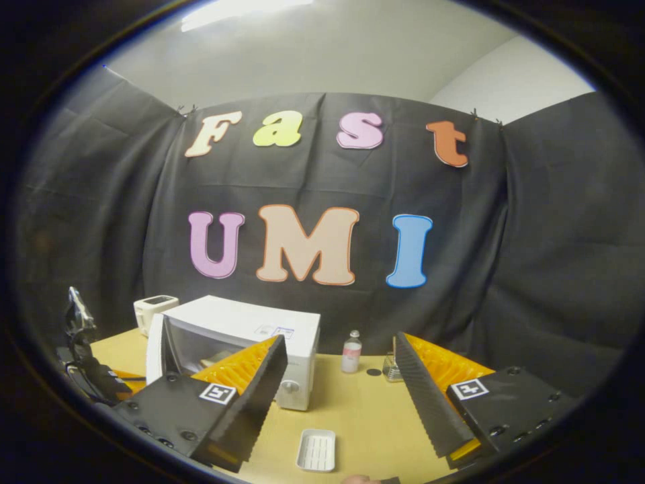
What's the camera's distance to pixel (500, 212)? 71.6 cm
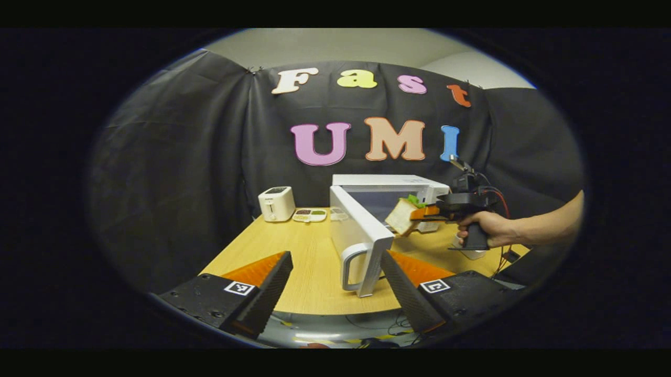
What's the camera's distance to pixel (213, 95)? 46.7 cm
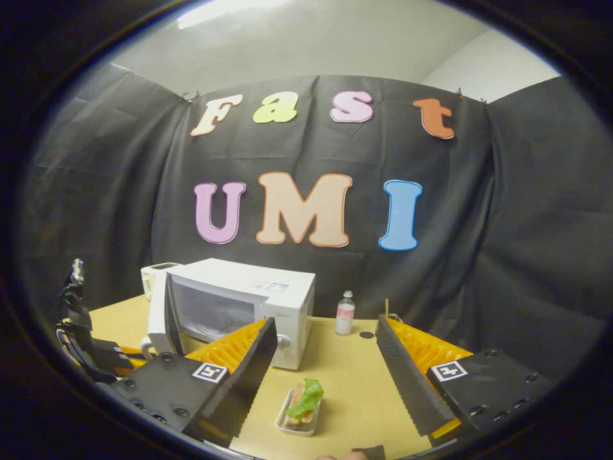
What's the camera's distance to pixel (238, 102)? 87.5 cm
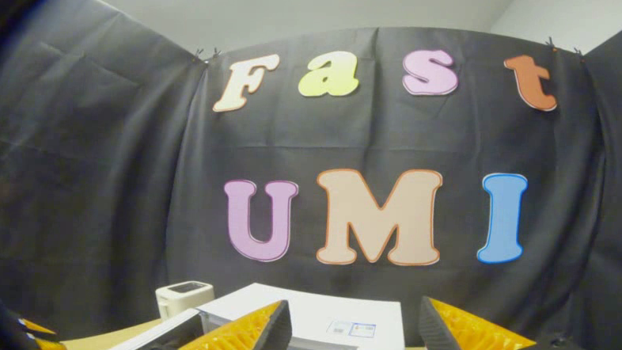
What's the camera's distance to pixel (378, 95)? 81.2 cm
